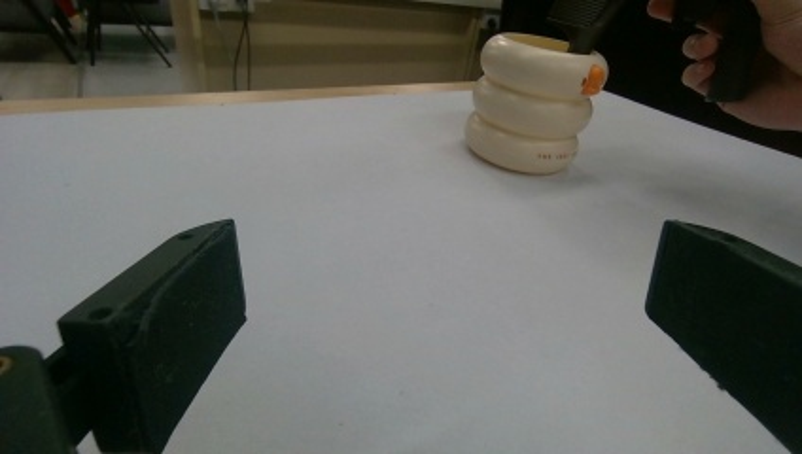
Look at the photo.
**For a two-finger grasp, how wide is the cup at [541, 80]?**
98 millimeters.

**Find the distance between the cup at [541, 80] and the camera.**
306 millimeters.

